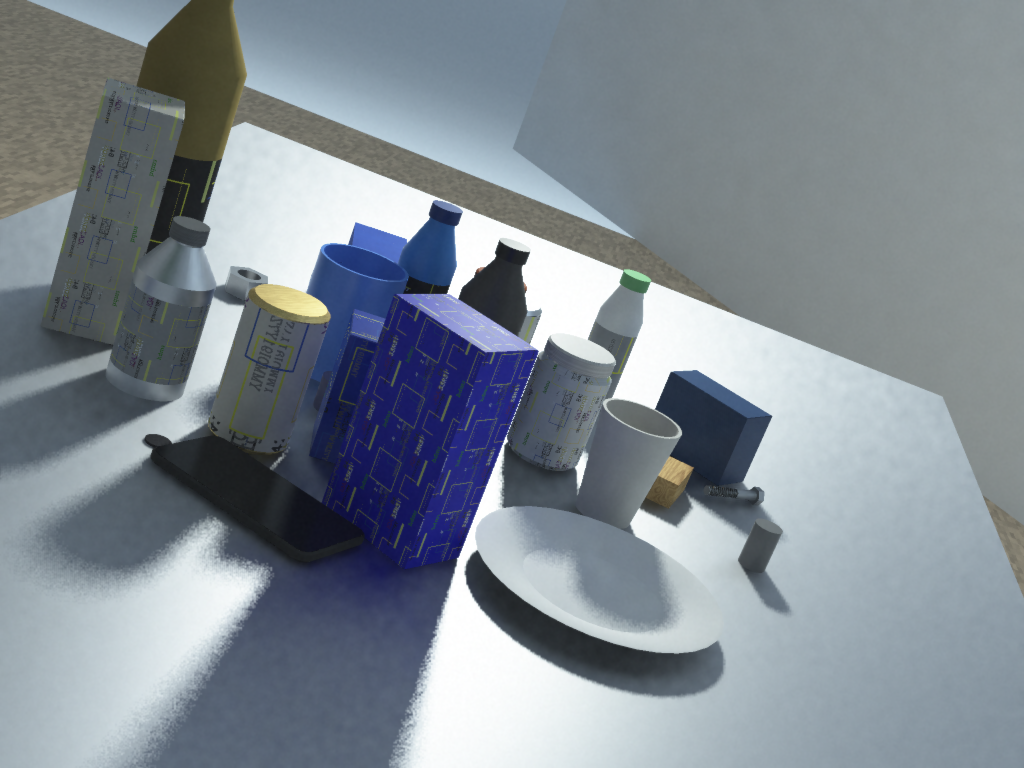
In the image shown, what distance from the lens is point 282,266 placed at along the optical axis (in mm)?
1652

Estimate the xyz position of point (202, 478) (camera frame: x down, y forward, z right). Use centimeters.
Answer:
(6.9, 111.2, -22.6)

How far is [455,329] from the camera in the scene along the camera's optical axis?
3.531 ft

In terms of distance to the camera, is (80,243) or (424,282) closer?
(80,243)

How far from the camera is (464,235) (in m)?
2.044

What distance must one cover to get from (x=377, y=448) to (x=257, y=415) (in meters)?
0.118

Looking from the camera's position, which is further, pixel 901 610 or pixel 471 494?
pixel 901 610

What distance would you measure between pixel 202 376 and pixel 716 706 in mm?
520

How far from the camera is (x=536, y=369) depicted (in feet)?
4.502

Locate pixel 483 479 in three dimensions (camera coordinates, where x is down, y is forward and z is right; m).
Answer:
(0.071, 1.129, -0.021)

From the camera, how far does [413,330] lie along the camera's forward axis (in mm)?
1093

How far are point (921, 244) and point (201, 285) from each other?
378.5 centimetres

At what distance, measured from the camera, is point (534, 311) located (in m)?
1.435

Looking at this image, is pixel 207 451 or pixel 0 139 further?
pixel 0 139

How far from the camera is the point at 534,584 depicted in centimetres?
115.4

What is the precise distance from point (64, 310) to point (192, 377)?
0.390ft

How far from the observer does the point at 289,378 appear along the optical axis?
3.860 ft

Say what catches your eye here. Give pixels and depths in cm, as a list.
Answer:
- block (712, 426): 150.3 cm
- cylinder (760, 545): 132.9 cm
